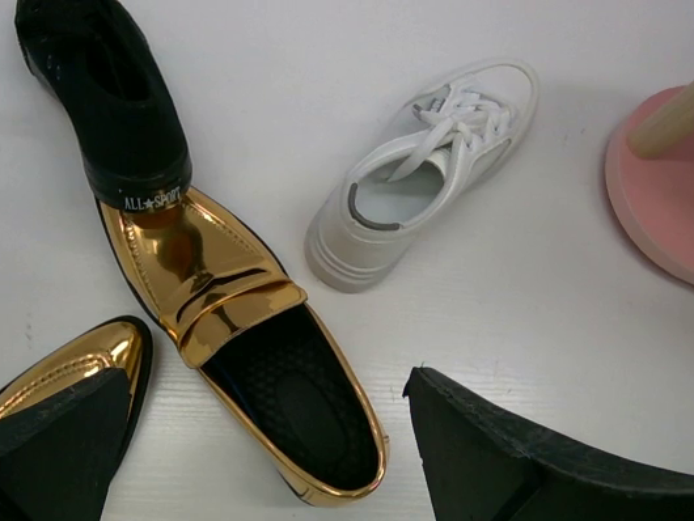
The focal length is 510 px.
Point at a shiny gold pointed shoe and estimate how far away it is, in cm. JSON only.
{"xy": [210, 282], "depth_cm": 32.0}
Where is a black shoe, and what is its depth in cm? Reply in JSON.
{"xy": [84, 46], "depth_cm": 30.5}
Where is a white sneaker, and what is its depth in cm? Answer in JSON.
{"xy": [457, 131], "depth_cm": 33.8}
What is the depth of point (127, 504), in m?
0.343
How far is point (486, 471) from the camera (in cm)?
9.4
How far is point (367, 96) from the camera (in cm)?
42.8
